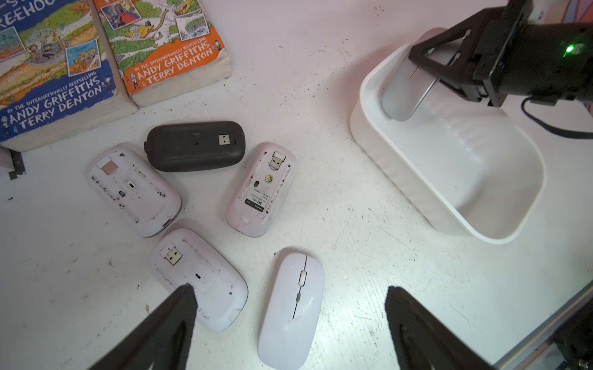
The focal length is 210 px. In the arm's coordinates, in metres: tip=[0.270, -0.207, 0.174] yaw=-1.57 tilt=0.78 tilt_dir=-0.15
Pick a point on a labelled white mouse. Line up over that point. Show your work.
Labelled white mouse: pixel (184, 260)
Going straight down, the gripper lands at: (278, 269)
Offset right in the picture ≈ -0.100 m
Offset up in the picture ≈ 0.011 m
Picture right, in the arm's axes = (cos(yaw), sin(yaw)) = (cos(-1.57), sin(-1.57)) = (0.001, -1.000)
Picture up, in the arm's axes = (-sin(yaw), cos(yaw)) = (1.000, 0.001)
Move = offset right × picture right + offset up × picture up = -0.100 × (0.001, -1.000) + 0.011 × (1.000, 0.001) = (0.011, 0.100) m
Target = tip + move = (0.270, -0.207) + (0.011, 0.100) = (0.281, -0.107) m
Length of the move = √(0.011² + 0.100²) = 0.101 m
Lined up to begin with (within 0.02 m)? 0.101 ≥ 0.02, so no
